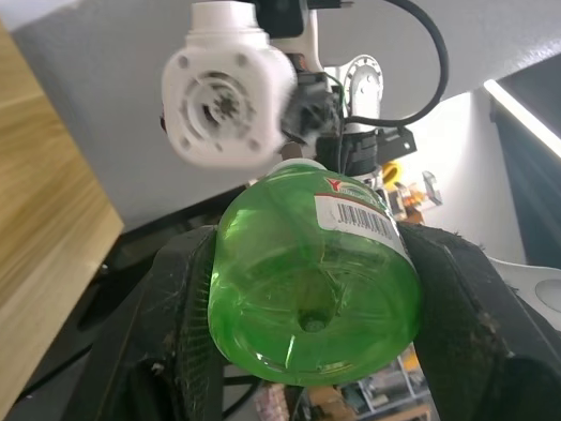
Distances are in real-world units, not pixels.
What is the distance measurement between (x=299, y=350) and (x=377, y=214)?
3.4 centimetres

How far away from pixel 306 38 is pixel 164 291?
19.5 cm

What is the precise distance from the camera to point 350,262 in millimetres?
78

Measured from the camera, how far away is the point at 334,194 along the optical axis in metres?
0.09

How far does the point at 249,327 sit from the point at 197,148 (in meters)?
0.11

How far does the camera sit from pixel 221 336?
0.09 metres

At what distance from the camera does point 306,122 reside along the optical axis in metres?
0.20

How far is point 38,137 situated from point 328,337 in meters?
0.50

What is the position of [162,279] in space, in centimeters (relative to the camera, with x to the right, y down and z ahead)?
(-2.1, 1.2, 7.4)

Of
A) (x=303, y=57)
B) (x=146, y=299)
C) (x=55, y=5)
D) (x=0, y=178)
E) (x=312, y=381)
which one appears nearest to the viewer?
(x=146, y=299)

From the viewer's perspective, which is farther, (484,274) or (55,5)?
(55,5)

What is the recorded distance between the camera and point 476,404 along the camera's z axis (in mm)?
64

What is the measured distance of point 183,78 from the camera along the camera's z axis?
0.17 metres

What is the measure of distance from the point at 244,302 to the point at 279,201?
0.073 ft

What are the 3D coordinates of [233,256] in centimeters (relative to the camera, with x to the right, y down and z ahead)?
(-0.9, 0.9, 8.4)

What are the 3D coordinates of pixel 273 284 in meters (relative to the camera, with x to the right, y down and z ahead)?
(-0.001, 0.014, 0.082)

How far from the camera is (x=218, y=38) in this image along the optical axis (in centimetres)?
16.1

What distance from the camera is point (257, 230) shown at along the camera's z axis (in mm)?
86

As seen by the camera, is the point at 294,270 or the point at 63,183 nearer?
the point at 294,270

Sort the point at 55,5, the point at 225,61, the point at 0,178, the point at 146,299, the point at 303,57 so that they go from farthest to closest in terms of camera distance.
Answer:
1. the point at 55,5
2. the point at 0,178
3. the point at 303,57
4. the point at 225,61
5. the point at 146,299

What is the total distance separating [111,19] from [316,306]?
67.9 cm

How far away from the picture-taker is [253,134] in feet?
0.56

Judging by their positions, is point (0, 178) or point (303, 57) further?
point (0, 178)
